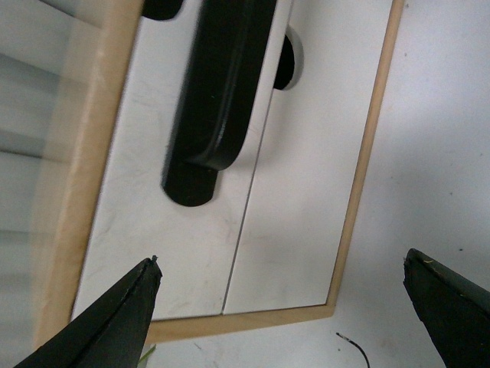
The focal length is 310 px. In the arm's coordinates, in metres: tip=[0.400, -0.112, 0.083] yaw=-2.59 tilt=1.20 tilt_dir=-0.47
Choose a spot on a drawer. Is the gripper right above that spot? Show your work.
Drawer: pixel (172, 238)
Going straight down, the gripper lands at: (453, 283)
Offset right in the picture ≈ -0.065 m
Offset up in the picture ≈ 0.015 m
Picture right, in the arm's axes = (cos(yaw), sin(yaw)) = (cos(-2.59), sin(-2.59)) = (-0.852, -0.524)
Picture up, in the arm's axes = (-sin(yaw), cos(yaw)) = (0.524, -0.852)
Move = offset right * picture right + offset up * picture up = -0.065 * (-0.852, -0.524) + 0.015 * (0.524, -0.852) = (0.063, 0.021) m
Goal = tip + move = (0.400, -0.112) + (0.063, 0.021) = (0.463, -0.091) m
Length of the move = sqrt(0.063^2 + 0.021^2) = 0.066 m
Lined up (within 0.02 m)? 0.066 >= 0.02, so no
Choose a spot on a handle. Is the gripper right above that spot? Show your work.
Handle: pixel (218, 92)
Going straight down, the gripper lands at: (453, 283)
Offset right in the picture ≈ -0.016 m
Offset up in the picture ≈ 0.068 m
Picture right, in the arm's axes = (cos(yaw), sin(yaw)) = (cos(-2.59), sin(-2.59)) = (-0.852, -0.524)
Picture up, in the arm's axes = (-sin(yaw), cos(yaw)) = (0.524, -0.852)
Move = offset right * picture right + offset up * picture up = -0.016 * (-0.852, -0.524) + 0.068 * (0.524, -0.852) = (0.049, -0.050) m
Goal = tip + move = (0.400, -0.112) + (0.049, -0.050) = (0.449, -0.162) m
Length of the move = sqrt(0.049^2 + (-0.050)^2) = 0.070 m
Lined up (within 0.02 m)? 0.070 >= 0.02, so no
